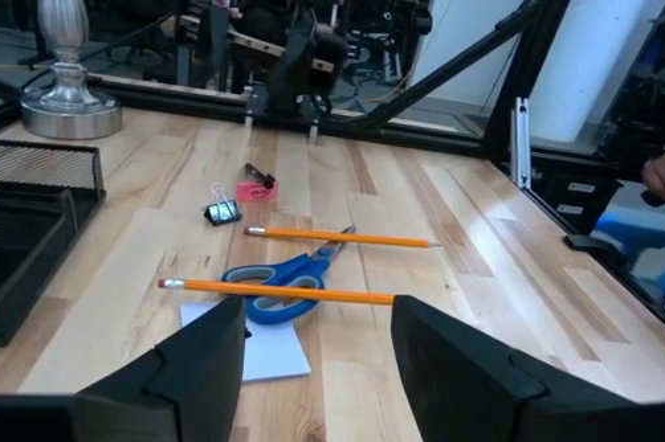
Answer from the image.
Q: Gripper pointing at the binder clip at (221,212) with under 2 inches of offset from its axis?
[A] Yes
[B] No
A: B
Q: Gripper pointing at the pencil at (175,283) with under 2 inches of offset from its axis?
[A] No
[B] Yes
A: A
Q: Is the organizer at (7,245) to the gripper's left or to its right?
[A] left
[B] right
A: A
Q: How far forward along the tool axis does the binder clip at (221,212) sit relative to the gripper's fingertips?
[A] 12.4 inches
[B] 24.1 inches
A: A
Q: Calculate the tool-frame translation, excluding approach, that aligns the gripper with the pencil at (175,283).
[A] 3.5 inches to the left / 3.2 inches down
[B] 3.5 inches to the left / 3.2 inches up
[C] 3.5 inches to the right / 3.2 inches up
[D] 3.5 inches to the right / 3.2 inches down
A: A
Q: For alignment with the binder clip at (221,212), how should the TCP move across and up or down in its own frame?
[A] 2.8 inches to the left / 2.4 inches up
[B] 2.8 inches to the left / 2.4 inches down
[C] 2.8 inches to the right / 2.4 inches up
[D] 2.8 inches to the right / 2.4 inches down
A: B
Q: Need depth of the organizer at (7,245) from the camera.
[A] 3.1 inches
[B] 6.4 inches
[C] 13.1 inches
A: C
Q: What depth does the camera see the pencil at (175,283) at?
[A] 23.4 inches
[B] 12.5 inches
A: B
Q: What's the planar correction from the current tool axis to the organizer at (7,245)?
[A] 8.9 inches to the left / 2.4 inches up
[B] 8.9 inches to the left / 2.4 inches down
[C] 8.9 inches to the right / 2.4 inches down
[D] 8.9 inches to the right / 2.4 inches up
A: B
